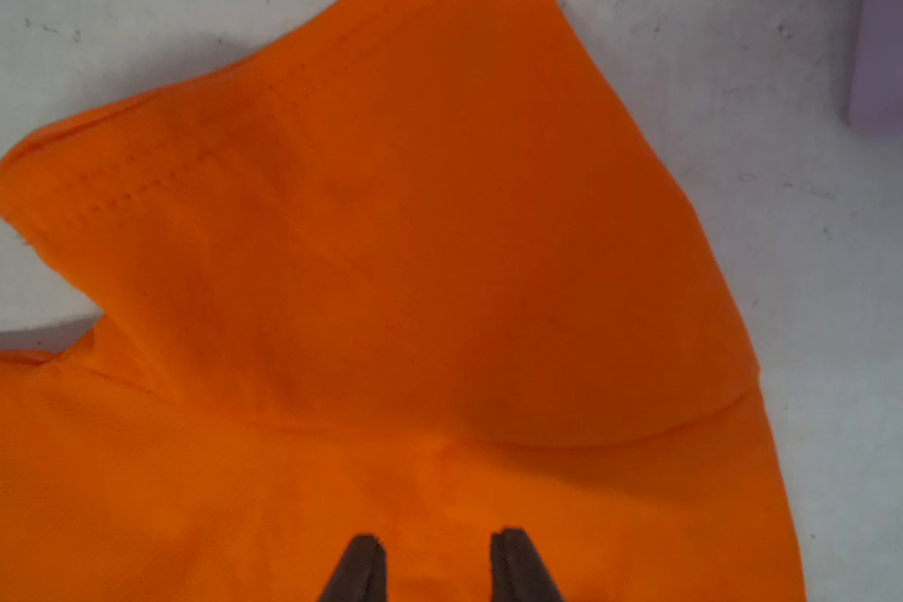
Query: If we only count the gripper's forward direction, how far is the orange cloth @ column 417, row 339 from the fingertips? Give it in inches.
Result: 2.0 in
